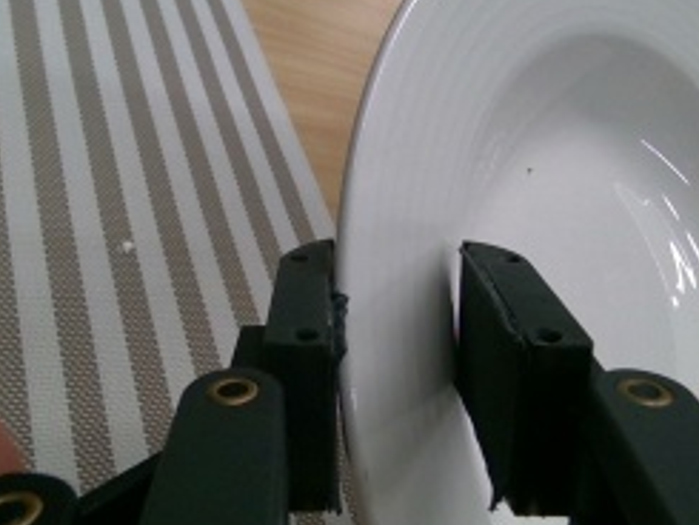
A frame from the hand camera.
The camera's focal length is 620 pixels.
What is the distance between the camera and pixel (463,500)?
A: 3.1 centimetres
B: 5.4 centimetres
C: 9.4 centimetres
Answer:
C: 9.4 centimetres
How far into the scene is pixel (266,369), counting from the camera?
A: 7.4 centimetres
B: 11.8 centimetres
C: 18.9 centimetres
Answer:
A: 7.4 centimetres
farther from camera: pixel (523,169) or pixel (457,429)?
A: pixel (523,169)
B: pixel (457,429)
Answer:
A: pixel (523,169)
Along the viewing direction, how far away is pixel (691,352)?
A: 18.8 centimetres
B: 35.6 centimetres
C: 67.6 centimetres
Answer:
A: 18.8 centimetres
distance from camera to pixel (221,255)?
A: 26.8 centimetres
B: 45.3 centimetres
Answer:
A: 26.8 centimetres
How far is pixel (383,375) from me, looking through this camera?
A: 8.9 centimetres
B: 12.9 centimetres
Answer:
A: 8.9 centimetres
